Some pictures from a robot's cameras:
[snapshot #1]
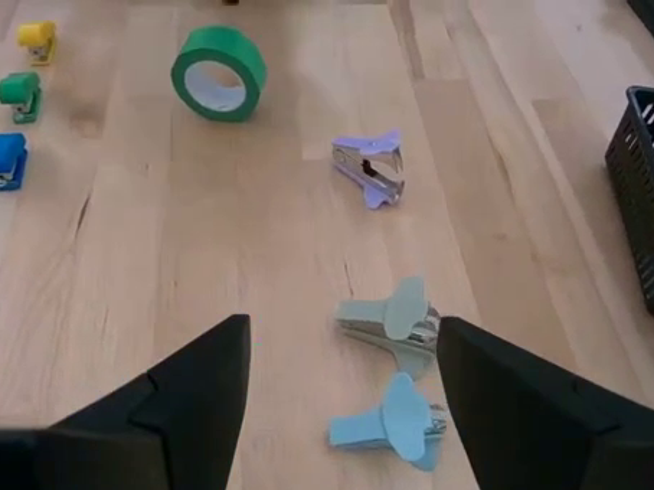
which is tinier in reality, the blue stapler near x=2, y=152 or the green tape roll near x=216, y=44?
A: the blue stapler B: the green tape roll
A
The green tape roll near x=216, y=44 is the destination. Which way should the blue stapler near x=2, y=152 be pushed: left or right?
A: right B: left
A
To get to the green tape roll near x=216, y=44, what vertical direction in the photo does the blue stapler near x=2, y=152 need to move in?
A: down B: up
B
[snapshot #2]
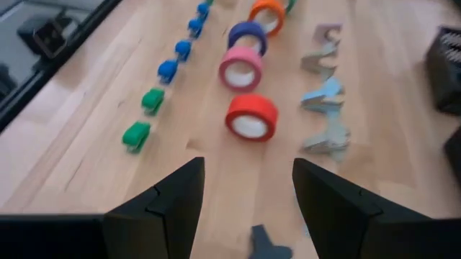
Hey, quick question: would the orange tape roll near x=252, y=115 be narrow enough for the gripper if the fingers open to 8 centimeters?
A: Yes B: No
A
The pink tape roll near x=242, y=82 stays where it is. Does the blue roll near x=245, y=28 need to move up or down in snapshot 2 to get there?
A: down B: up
A
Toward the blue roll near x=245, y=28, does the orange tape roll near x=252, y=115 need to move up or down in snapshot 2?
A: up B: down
A
